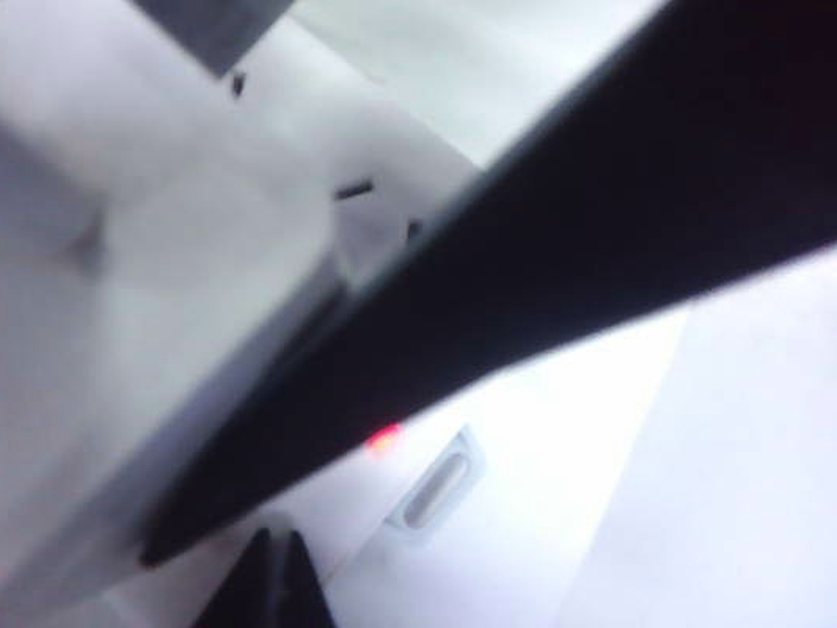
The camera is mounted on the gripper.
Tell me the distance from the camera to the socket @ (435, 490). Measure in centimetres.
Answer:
12.0
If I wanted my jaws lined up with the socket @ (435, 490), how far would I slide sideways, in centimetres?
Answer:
right 2.4
